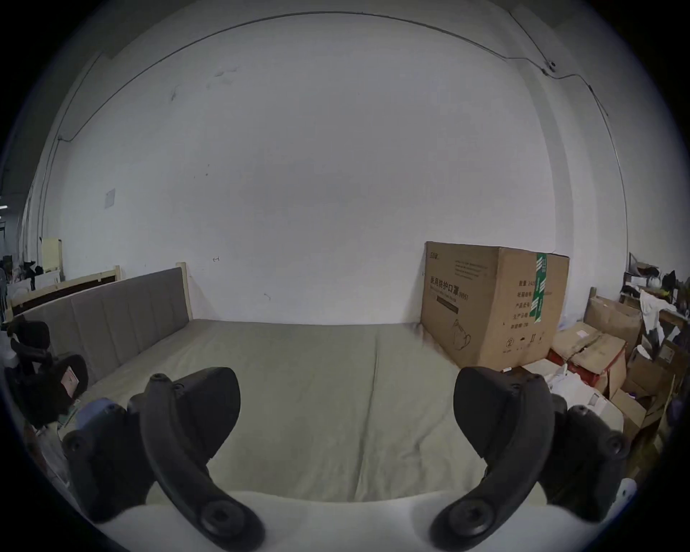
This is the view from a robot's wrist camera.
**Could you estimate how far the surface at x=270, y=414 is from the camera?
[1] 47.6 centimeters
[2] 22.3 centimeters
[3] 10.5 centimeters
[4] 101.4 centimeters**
[1] 47.6 centimeters

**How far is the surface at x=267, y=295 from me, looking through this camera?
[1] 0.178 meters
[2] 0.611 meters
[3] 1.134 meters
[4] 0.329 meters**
[3] 1.134 meters

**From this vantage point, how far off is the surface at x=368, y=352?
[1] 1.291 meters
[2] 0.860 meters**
[2] 0.860 meters

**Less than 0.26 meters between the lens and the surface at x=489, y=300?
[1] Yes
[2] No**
[2] No

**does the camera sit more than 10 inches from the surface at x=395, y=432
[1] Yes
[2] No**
[1] Yes

